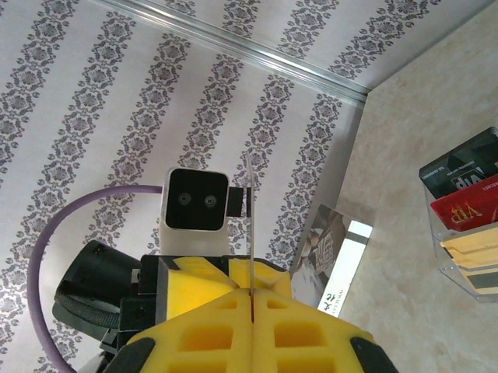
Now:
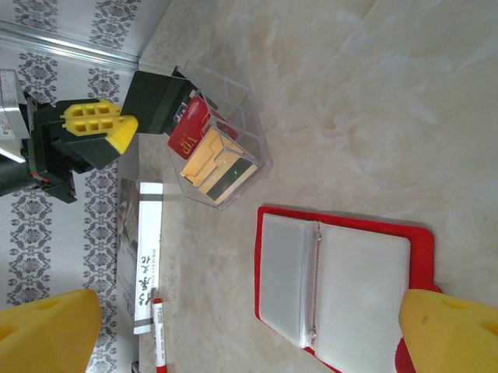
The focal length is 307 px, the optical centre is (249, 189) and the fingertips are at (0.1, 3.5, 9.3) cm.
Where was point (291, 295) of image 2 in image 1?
out of view
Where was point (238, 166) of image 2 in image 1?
out of view
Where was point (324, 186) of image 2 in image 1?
out of view
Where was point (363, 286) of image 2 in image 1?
out of view
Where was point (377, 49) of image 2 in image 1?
out of view
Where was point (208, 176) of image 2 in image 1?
[491, 264]
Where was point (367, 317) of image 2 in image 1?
out of view
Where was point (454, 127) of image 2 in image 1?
out of view
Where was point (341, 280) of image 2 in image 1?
out of view
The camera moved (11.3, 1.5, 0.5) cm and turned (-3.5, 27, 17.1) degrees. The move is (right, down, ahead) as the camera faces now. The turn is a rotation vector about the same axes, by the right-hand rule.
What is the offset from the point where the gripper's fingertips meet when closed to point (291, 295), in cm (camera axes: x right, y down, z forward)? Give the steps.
Match in image 1: out of view, so can't triangulate
Depth by eye ≈ 24.0 cm
Right of the camera = (x − centre x) × depth / focal length = (291 − 249) × 24.0 / 307 = 3.3 cm
Down from the camera = (y − centre y) × depth / focal length = (295 − 189) × 24.0 / 307 = 8.3 cm
Offset = (right, down, depth) − fingertips = (3.3, 8.3, 24.0) − (0.1, 3.5, 9.3) = (3.2, 4.8, 14.7) cm
Between the fingers? no
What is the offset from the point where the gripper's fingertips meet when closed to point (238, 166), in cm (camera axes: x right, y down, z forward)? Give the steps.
Match in image 1: out of view, so can't triangulate
Depth by eye ≈ 29.5 cm
Right of the camera = (x − centre x) × depth / focal length = (238 − 249) × 29.5 / 307 = -1.1 cm
Down from the camera = (y − centre y) × depth / focal length = (166 − 189) × 29.5 / 307 = -2.2 cm
Offset = (right, down, depth) − fingertips = (-1.1, -2.2, 29.5) − (0.1, 3.5, 9.3) = (-1.2, -5.7, 20.2) cm
Between the fingers? no
